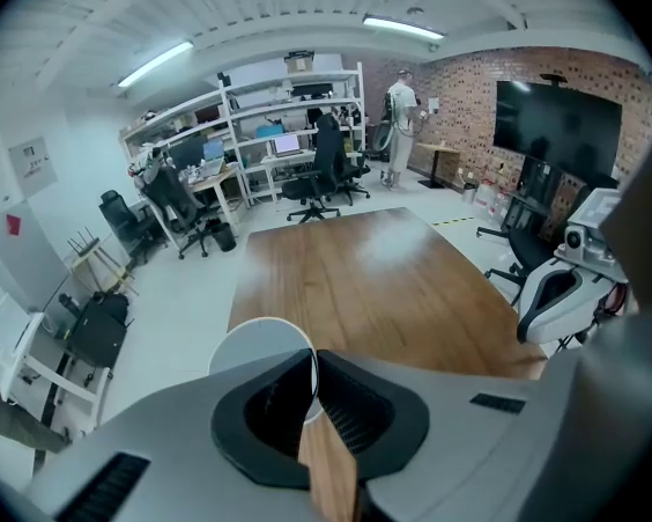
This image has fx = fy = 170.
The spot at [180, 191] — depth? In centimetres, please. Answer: The depth is 136.9 centimetres.
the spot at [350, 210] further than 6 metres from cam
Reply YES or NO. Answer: NO
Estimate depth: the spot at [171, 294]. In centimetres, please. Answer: Close to 134.9 centimetres.
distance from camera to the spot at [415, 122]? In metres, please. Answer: The spot at [415, 122] sits about 3.216 metres away.
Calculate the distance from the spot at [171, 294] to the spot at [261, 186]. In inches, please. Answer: Just about 91.7 inches.
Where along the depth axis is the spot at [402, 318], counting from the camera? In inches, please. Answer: 12.1 inches, roughly.
